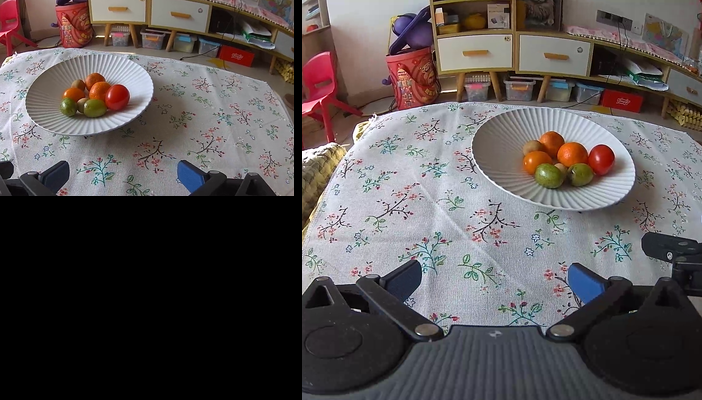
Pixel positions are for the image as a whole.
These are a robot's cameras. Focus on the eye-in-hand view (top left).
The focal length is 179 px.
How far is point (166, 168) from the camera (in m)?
0.216
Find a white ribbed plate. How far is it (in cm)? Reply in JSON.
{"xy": [48, 111], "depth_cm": 25.4}
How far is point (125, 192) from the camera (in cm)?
19.3
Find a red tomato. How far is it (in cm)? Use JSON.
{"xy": [117, 97], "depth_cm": 24.2}
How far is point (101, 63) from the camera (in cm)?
33.3
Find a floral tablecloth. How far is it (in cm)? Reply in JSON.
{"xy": [208, 125], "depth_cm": 26.6}
